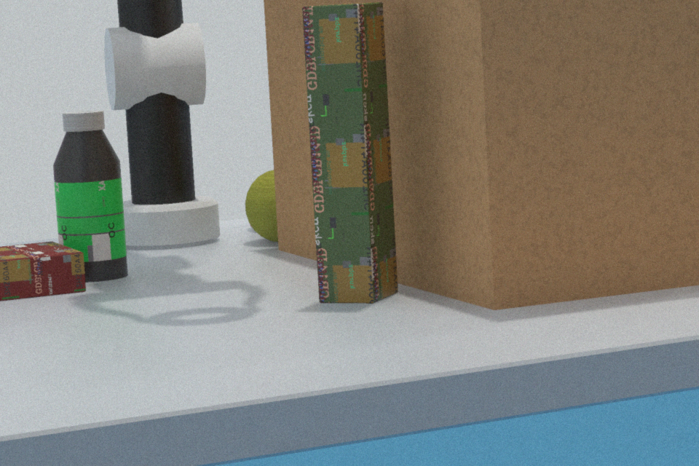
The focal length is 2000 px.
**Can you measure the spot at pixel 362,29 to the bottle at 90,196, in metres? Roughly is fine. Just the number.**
0.3

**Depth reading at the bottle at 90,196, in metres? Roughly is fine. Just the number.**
1.4

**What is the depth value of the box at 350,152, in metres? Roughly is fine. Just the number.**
1.3

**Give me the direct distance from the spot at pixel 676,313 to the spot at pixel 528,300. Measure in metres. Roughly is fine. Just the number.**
0.1

